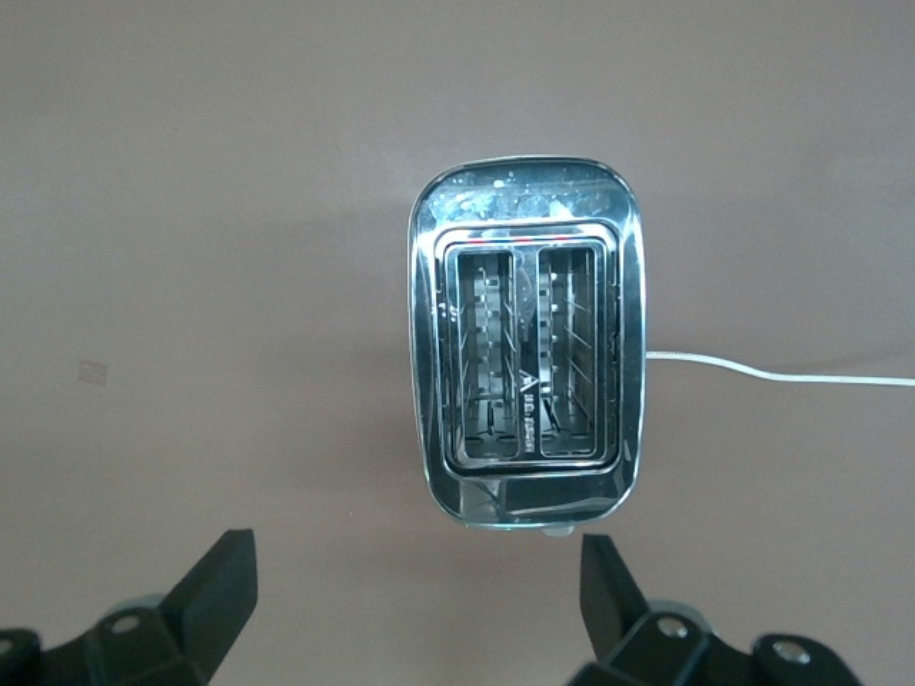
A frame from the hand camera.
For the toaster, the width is 6 in.
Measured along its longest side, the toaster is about 10 in.
